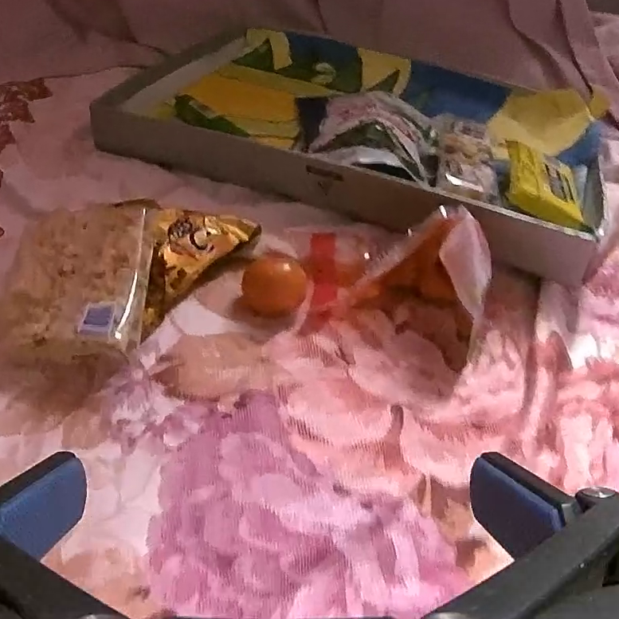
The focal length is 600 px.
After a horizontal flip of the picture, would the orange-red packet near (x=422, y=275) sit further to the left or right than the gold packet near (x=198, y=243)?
Left
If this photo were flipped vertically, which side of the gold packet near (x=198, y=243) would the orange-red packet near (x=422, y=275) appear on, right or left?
Right
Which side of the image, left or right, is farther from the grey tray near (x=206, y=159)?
Right
